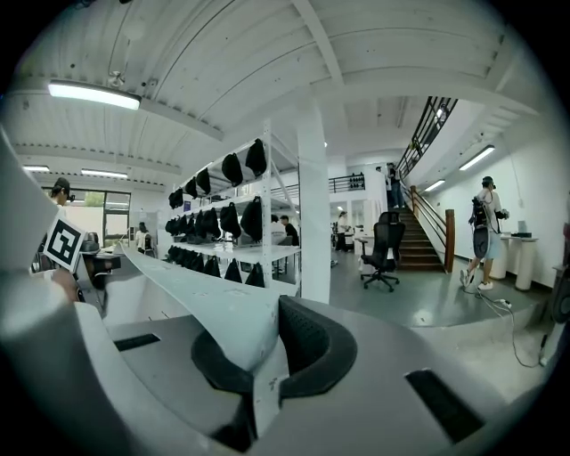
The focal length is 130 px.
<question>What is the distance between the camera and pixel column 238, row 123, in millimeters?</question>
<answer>1667mm</answer>
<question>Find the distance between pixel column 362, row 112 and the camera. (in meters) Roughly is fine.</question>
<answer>3.20m</answer>
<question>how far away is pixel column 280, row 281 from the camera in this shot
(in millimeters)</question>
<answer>1421mm</answer>
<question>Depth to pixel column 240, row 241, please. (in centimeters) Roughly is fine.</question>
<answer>133cm</answer>
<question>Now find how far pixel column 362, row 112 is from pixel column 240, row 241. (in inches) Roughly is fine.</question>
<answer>208in</answer>
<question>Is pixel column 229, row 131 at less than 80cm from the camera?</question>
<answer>no</answer>
